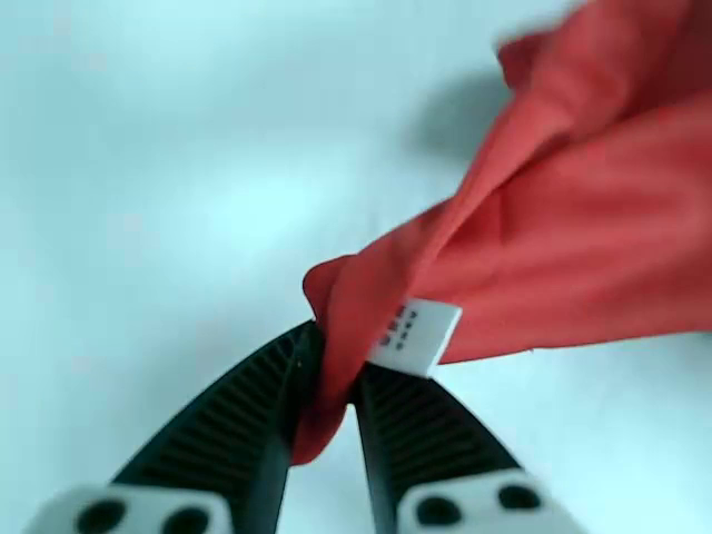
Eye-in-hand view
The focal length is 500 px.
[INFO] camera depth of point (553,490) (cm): 27
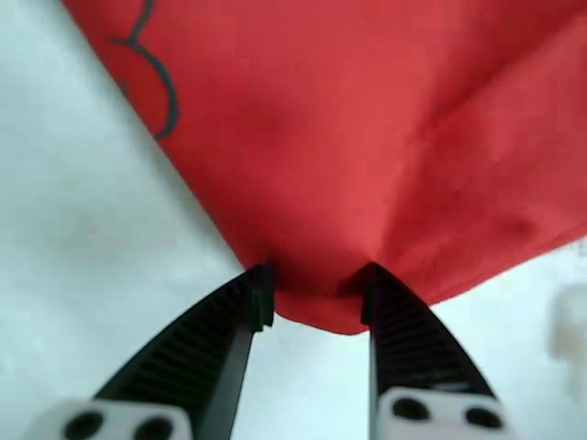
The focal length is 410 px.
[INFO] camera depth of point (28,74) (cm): 13
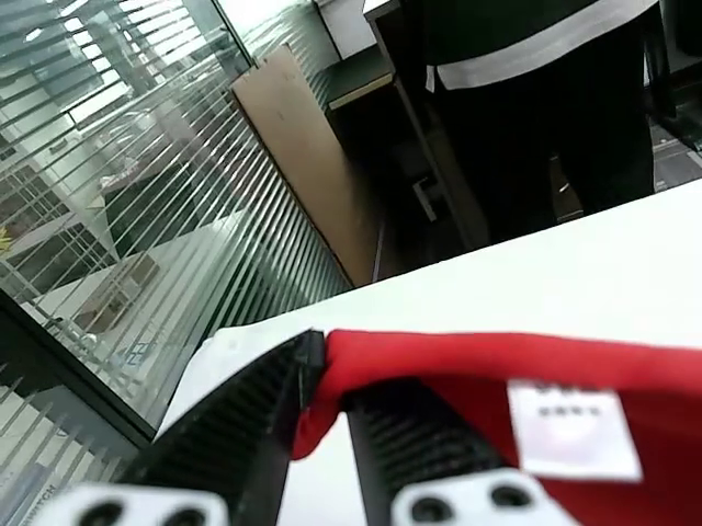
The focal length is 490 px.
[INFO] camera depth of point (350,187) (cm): 177
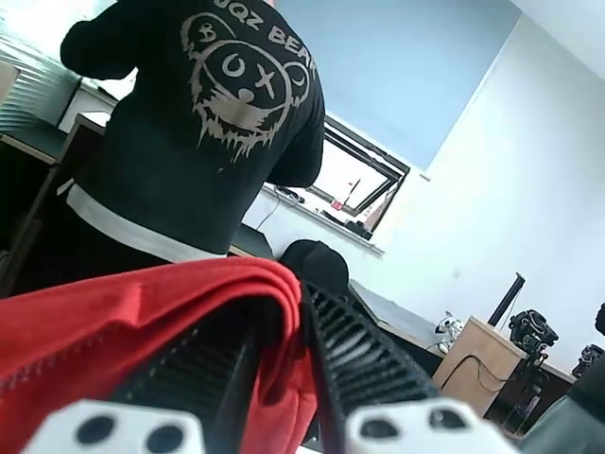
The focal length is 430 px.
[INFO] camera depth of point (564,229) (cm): 289
